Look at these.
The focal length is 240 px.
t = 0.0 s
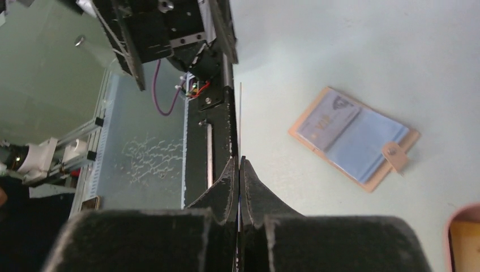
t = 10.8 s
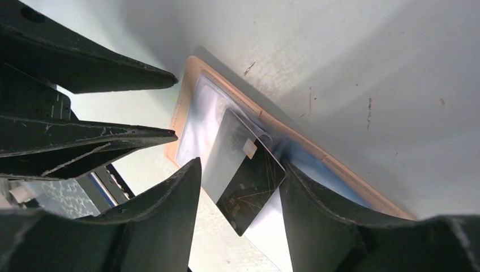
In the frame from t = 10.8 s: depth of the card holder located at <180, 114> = 7.4 inches
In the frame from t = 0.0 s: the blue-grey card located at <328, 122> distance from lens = 15.2 inches
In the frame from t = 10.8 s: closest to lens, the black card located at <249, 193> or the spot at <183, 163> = The black card located at <249, 193>
